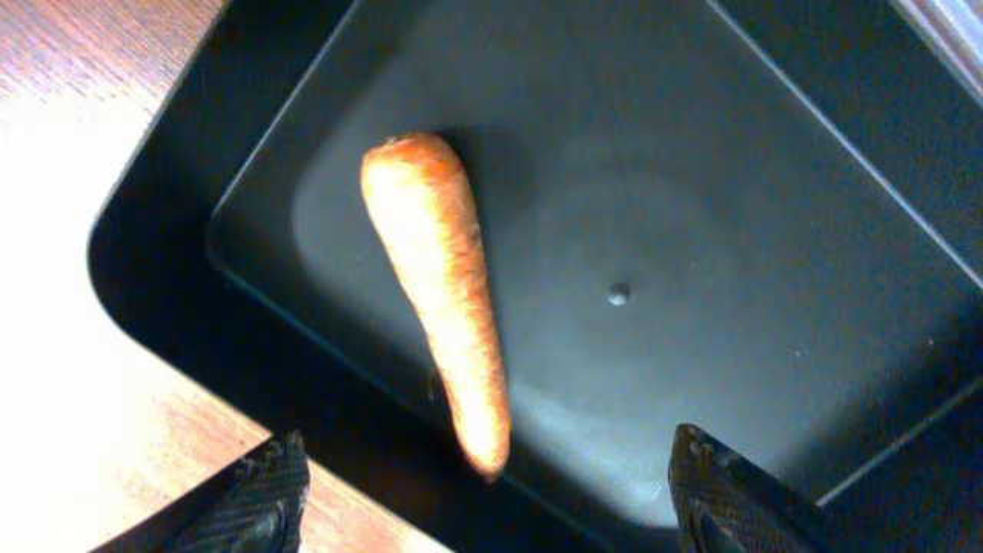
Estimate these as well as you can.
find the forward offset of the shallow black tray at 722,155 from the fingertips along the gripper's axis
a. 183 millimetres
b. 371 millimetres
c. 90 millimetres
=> c
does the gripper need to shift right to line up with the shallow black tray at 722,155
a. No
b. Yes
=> b
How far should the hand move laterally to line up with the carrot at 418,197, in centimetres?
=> 2.0 centimetres to the left
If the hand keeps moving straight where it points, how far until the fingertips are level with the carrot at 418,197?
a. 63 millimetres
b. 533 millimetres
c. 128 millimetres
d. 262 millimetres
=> a
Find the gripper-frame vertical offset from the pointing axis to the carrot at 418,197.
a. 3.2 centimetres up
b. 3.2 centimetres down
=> a
